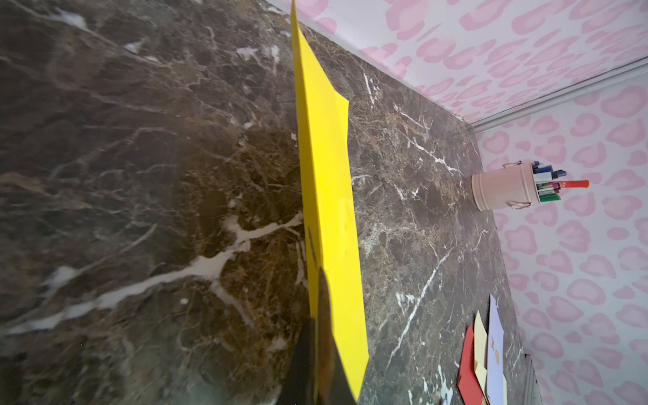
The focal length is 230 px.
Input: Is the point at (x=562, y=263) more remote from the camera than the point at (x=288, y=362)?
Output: Yes
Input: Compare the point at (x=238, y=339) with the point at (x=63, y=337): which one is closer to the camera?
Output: The point at (x=63, y=337)
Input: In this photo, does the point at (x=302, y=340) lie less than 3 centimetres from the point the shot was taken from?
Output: No
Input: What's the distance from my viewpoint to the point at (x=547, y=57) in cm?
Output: 45.6 centimetres
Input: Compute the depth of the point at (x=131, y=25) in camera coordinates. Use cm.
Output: 12.1 centimetres
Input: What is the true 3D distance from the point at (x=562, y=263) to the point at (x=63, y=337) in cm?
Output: 102.6 centimetres
